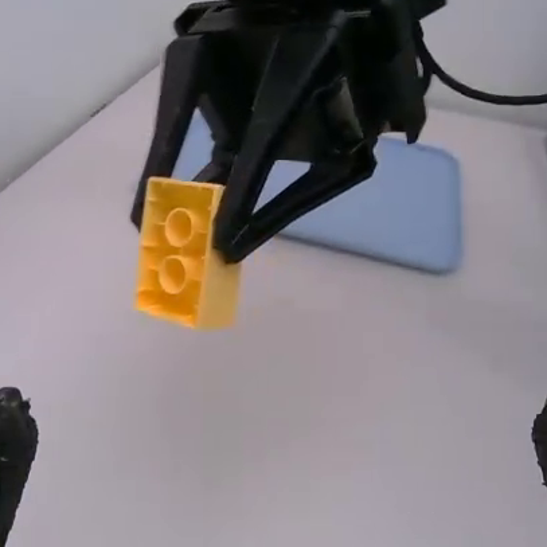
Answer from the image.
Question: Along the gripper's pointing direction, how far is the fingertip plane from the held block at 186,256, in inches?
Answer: 3.3

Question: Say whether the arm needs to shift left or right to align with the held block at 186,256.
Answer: left

